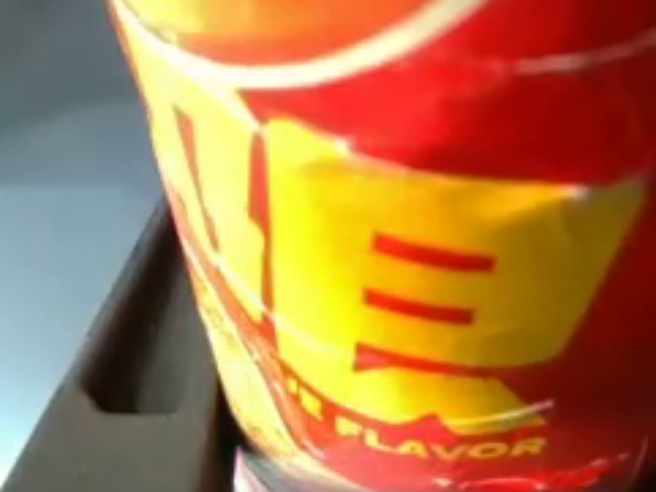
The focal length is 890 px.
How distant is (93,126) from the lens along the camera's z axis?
25.9cm

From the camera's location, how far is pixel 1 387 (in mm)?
221

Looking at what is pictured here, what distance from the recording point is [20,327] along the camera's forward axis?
0.23m

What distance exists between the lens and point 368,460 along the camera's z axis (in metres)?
0.08

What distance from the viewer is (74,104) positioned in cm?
26.3
